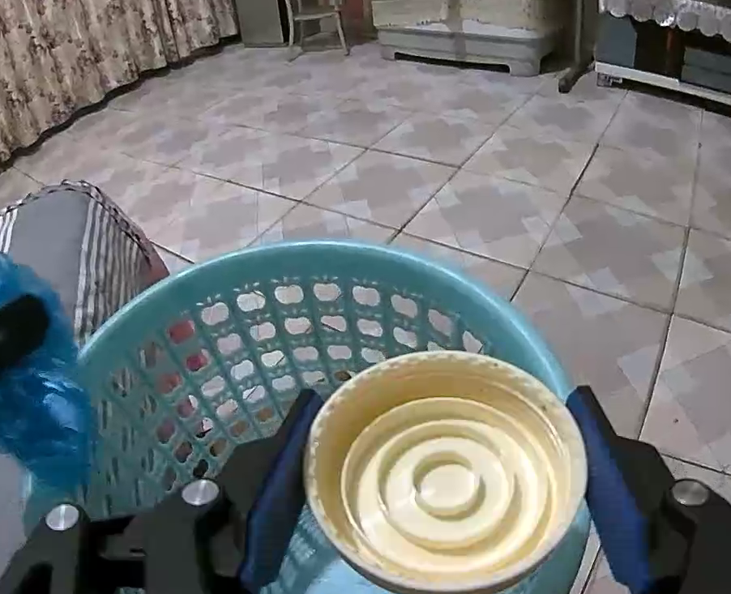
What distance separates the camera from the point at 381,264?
0.263 m

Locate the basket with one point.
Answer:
(247, 325)

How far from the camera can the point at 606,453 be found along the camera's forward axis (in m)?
0.087

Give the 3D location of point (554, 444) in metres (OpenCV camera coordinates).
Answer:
(0.040, 0.032, 0.099)

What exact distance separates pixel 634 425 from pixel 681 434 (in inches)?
3.17

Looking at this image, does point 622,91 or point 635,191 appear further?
point 622,91

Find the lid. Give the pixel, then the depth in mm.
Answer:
(446, 475), 101 mm

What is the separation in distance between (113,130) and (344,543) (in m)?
2.341

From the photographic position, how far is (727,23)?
1.160m

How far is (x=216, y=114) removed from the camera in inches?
72.93

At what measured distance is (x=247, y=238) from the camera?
1.184 metres

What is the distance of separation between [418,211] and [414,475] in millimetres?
1088

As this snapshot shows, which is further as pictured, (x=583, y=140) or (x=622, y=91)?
(x=622, y=91)

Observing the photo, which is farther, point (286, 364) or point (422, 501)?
point (286, 364)

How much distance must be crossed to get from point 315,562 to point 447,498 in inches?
12.73

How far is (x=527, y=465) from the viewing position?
10.0 cm

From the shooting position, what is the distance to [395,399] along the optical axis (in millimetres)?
115

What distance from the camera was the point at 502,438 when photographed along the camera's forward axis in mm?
105

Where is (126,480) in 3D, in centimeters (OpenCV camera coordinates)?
(-13.8, 10.3, 24.6)
